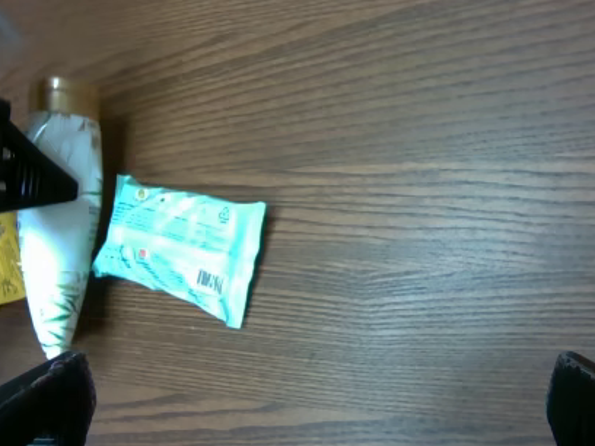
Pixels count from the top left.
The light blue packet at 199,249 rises thirty-four millimetres from the work surface.
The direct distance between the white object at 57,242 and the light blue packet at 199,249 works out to one hundred one millimetres.
